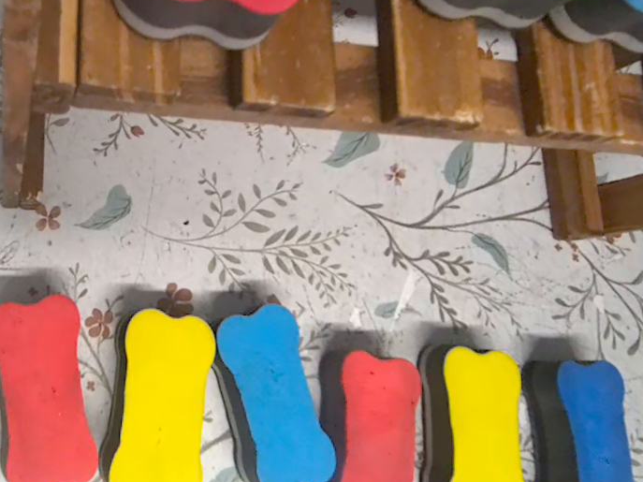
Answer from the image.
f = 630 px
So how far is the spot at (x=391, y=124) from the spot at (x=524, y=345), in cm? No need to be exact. ~22 centimetres
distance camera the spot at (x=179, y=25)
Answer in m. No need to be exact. It's about 0.13 metres away.
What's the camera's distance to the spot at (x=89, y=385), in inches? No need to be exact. Estimated at 10 inches.
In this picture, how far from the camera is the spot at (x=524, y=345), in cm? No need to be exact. The camera is 37 centimetres from the spot at (x=524, y=345).
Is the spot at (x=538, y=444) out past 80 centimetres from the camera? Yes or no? no
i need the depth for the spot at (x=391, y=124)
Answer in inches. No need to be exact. 7 inches, roughly.
